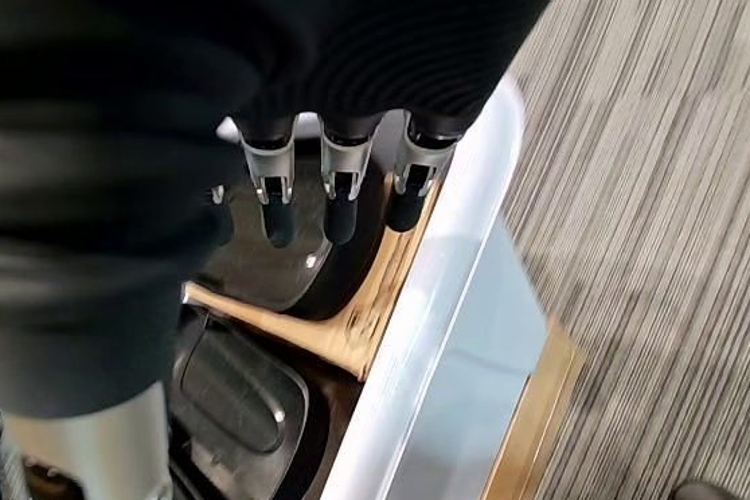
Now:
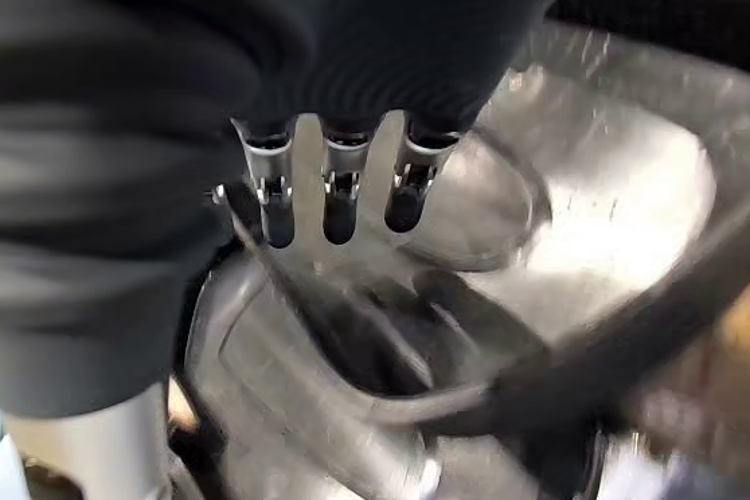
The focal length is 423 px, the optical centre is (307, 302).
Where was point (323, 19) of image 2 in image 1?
on the gripper
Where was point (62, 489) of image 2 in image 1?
on the gripper
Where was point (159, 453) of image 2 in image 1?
on the gripper
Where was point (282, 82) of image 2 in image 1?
on the gripper
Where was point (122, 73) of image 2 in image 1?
on the gripper
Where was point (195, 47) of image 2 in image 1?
on the gripper
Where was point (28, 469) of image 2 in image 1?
on the gripper
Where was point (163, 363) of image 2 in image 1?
on the gripper
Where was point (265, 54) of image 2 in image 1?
on the gripper
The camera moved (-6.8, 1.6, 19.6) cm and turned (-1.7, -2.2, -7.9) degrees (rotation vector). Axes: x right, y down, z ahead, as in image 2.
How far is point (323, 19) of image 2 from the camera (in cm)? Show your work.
Same point in image 1: it moves with the camera, so can't triangulate
Depth by eye ≈ 5.6 cm
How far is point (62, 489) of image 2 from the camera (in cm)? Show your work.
Same point in image 1: it moves with the camera, so can't triangulate
Depth by eye ≈ 7.3 cm
